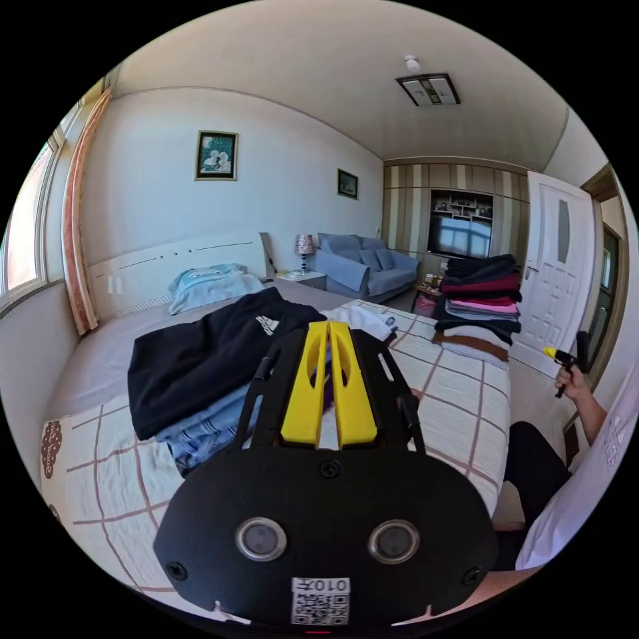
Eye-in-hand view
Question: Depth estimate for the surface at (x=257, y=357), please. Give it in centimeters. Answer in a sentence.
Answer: The estimated depth of the surface at (x=257, y=357) from the camera is 31.0 cm.

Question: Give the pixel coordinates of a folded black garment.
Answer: (x=206, y=359)

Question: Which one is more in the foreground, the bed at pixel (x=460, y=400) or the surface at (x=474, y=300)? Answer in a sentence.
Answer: From the camera's viewpoint, the closer of the bed at pixel (x=460, y=400) and the surface at (x=474, y=300) is the bed at pixel (x=460, y=400).

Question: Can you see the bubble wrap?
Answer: no

